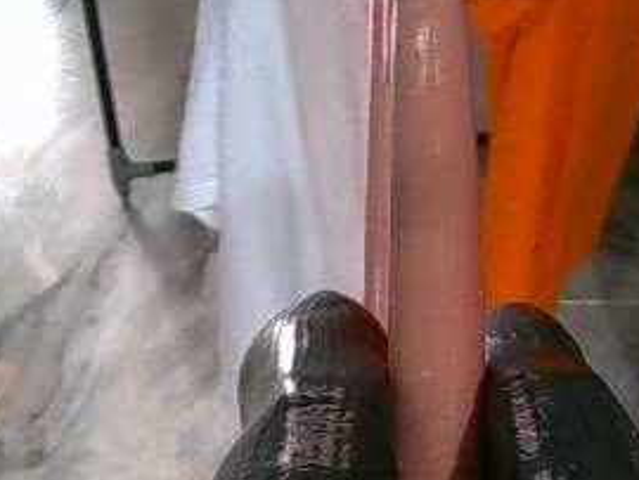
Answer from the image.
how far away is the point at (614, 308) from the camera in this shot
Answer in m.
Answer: 0.999 m
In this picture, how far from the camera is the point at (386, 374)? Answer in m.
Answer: 0.078 m
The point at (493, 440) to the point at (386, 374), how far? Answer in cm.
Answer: 1.0 cm
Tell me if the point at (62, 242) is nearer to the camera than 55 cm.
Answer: no
